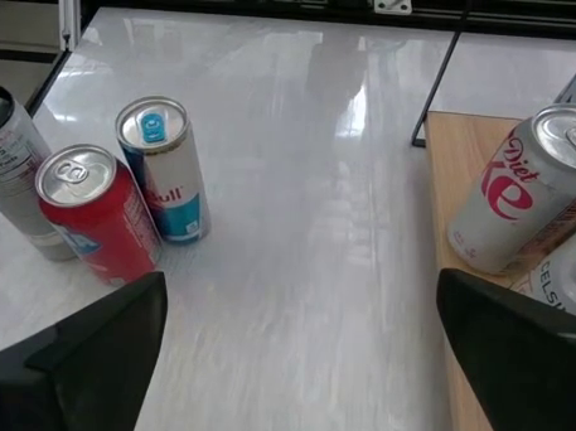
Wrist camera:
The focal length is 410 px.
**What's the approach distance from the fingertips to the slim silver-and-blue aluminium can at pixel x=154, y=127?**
18.7 cm.

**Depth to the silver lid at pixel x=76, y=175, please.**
26.9 cm.

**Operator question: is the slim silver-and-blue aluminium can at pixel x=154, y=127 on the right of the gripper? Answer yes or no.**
No.

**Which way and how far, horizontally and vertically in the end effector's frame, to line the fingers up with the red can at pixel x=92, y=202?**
12.0 cm to the left / 2.1 cm down.

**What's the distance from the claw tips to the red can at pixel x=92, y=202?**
19.6 cm.

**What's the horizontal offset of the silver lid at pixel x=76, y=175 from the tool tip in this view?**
13.5 cm to the left.

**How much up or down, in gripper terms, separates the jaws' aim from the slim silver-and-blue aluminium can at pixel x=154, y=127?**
2.1 cm up.

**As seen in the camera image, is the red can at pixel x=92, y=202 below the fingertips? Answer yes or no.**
No.

